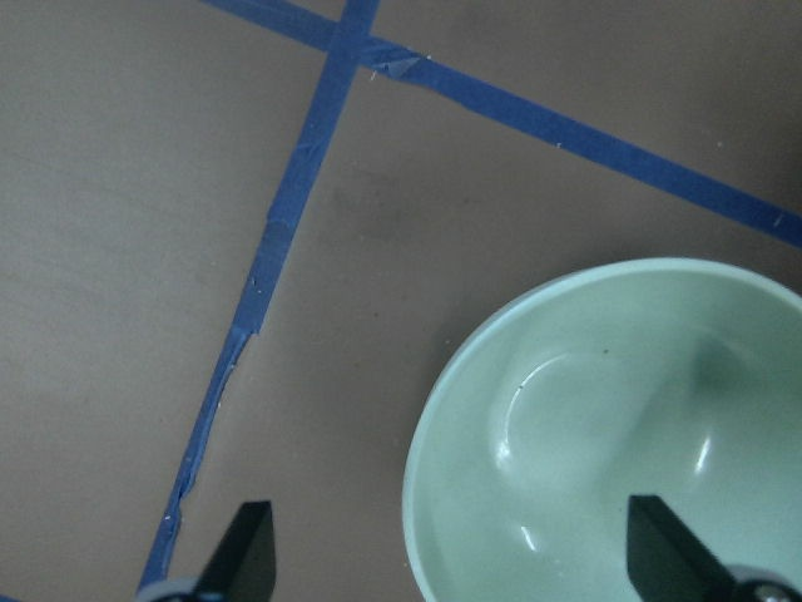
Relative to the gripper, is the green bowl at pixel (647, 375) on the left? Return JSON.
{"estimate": false}
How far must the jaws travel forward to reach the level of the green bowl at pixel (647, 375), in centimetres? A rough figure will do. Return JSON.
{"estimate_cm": 5}
